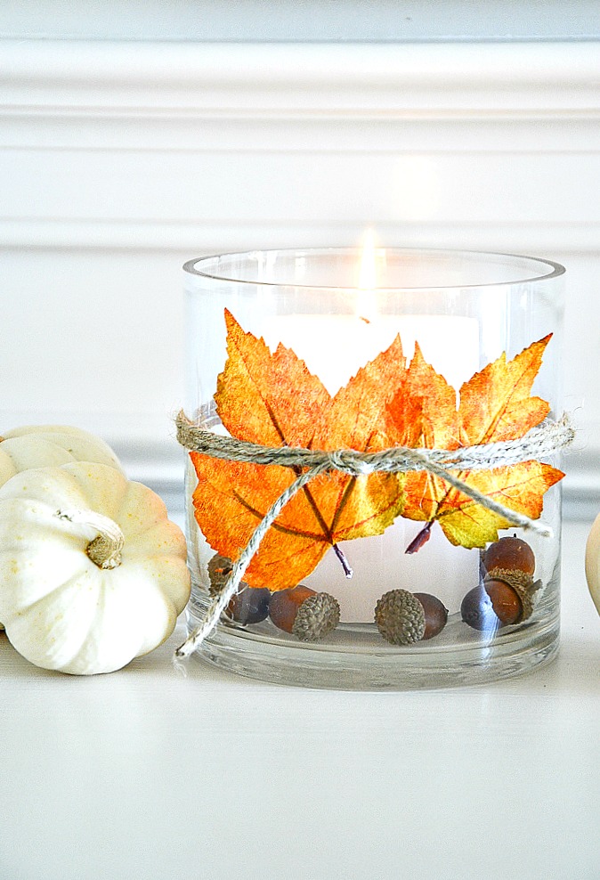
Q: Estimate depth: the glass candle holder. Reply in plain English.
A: Maybe 53.5 cm.
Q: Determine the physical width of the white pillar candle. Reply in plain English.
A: It measures about 7.4 cm.
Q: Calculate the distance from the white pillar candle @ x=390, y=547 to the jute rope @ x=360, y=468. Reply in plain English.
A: The distance is about 4.0 cm.
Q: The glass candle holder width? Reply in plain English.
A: That'd be about 13.1 cm.
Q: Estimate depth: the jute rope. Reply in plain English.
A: Somewhere near 51.8 cm.
